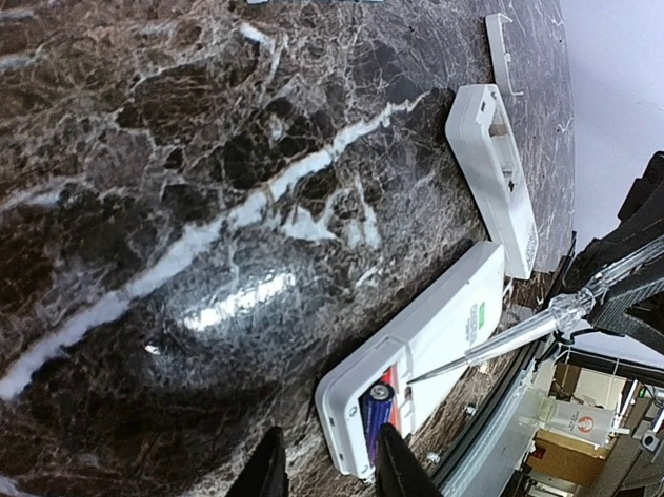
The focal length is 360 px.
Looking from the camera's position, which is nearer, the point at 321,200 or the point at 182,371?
the point at 182,371

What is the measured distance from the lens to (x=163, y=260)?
7.3 cm

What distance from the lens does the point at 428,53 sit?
5.45 inches

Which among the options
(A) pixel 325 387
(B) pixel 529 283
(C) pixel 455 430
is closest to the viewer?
(A) pixel 325 387

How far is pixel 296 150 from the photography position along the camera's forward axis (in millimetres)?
96

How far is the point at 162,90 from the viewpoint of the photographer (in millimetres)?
67

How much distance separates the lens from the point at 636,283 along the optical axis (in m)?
0.09

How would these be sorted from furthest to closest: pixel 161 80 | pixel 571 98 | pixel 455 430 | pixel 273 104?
pixel 571 98 → pixel 455 430 → pixel 273 104 → pixel 161 80

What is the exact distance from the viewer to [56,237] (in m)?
0.06

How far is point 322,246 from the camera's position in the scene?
108mm

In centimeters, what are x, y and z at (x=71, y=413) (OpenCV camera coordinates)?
(-5.7, 3.6, 5.9)

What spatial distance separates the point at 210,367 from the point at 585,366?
2.873 ft

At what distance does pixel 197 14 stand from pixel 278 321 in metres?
0.08

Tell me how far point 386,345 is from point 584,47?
2.253 feet

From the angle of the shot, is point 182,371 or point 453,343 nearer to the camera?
point 182,371

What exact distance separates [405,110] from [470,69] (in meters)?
0.08

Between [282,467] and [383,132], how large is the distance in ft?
0.36

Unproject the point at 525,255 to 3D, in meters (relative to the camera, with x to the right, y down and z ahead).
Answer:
(0.128, 0.005, 0.215)

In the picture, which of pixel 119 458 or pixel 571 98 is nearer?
pixel 119 458

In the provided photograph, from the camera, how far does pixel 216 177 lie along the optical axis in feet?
0.26

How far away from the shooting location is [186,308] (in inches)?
3.11

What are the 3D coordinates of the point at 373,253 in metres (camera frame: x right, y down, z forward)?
(0.014, 0.002, 0.127)

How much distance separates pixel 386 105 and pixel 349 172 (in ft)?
0.10
